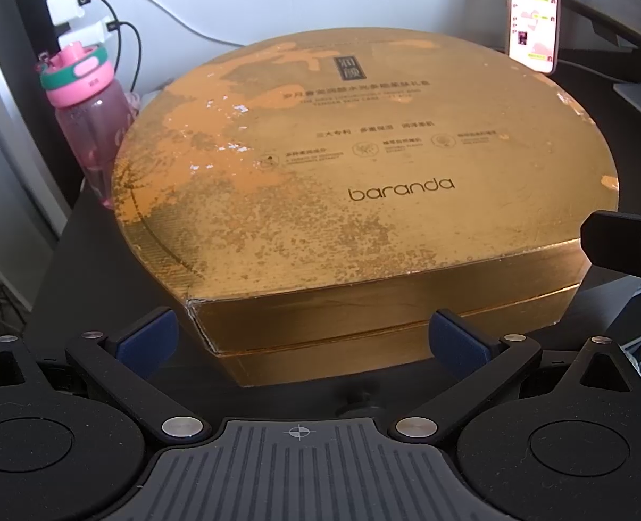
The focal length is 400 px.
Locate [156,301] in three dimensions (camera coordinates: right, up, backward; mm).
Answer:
(-131, -35, -299)

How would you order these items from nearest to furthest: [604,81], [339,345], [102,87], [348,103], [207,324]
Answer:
[207,324]
[339,345]
[348,103]
[102,87]
[604,81]

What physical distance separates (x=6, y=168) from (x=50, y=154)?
0.221 ft

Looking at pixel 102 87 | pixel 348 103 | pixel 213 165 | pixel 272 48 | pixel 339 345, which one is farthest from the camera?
pixel 272 48

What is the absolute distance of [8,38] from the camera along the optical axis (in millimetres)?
313

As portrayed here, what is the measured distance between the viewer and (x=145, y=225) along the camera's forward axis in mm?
204

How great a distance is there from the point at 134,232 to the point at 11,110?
0.345 m

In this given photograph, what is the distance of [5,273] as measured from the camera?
52.2cm

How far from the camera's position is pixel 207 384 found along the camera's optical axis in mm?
258

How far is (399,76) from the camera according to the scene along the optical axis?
11.36 inches

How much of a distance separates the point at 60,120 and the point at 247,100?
18.6 centimetres

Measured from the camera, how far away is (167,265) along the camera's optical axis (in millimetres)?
186

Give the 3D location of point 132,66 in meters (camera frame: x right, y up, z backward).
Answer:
(-0.295, 0.298, -0.517)

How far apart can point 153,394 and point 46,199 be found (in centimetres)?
51.9

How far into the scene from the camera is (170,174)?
23.0 centimetres

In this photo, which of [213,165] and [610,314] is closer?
[213,165]

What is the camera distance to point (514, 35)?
46.2 cm

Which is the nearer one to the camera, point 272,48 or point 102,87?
point 102,87

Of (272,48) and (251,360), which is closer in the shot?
(251,360)

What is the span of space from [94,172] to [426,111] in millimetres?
310

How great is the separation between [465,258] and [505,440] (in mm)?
127

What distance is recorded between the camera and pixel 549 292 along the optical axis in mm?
206

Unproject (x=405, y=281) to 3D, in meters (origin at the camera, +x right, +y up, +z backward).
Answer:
(0.038, -0.010, -0.175)
